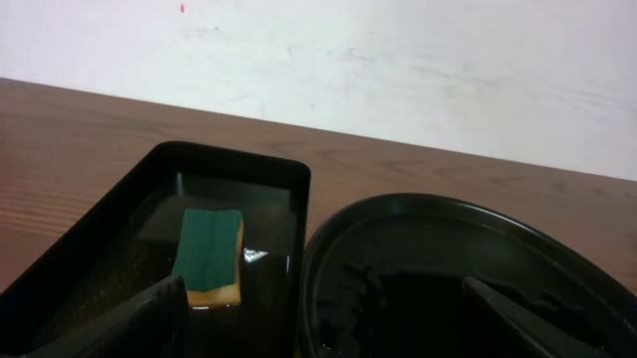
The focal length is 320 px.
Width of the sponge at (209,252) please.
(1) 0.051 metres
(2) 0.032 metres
1
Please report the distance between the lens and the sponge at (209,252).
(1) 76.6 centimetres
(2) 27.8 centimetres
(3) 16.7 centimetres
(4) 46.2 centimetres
2
